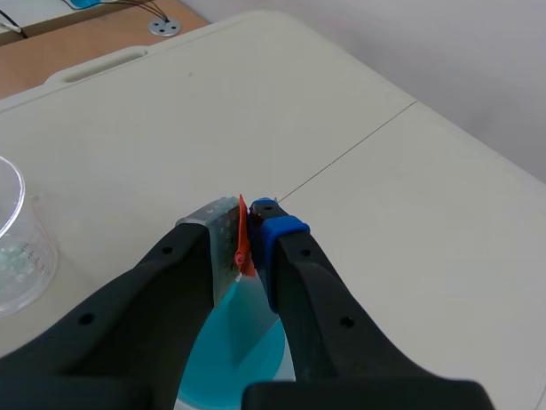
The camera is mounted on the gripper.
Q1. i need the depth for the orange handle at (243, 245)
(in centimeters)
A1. Its depth is about 12.2 cm.

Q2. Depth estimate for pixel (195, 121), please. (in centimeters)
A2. Roughly 37.2 cm.

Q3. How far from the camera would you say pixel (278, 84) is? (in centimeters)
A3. I'd say 42.0 cm.

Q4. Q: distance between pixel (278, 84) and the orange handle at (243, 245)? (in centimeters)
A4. I'd say 33.8 cm.

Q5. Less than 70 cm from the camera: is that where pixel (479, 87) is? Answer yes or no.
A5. Yes

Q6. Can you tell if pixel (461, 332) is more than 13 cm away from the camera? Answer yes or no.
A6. Yes

